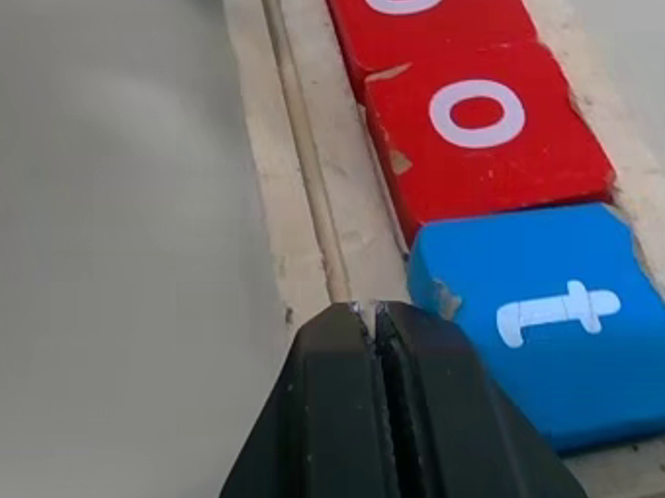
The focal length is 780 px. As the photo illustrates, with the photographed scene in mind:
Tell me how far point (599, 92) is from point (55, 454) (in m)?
0.099

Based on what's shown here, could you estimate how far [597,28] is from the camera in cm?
13.8

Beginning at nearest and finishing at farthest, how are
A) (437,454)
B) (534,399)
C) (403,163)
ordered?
(437,454)
(534,399)
(403,163)

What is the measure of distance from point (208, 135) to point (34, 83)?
0.038 meters

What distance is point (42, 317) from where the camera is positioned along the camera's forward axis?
0.113 m

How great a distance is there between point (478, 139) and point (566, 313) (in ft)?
0.101

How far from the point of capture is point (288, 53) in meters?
0.134

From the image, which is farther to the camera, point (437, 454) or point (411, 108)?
point (411, 108)

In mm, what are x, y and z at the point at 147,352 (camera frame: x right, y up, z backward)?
(-26, -15, -109)

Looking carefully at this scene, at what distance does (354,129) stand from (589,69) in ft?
0.133

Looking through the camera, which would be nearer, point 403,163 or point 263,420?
point 263,420

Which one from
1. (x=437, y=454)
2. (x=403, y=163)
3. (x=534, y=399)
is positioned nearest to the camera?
(x=437, y=454)

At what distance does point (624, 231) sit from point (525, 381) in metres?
0.027

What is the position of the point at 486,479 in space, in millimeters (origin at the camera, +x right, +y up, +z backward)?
(12, -19, -63)

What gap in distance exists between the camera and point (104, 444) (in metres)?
0.102

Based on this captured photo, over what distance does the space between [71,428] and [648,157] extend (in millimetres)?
94

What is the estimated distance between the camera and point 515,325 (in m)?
0.096

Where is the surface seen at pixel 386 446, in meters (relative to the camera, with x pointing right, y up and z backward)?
(0.005, -0.017, -0.067)

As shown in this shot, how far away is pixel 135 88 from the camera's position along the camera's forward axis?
137 millimetres

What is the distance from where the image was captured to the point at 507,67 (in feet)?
0.401

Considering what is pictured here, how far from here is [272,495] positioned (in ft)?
0.212

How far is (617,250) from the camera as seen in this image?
10.2 cm

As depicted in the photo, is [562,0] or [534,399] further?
[562,0]
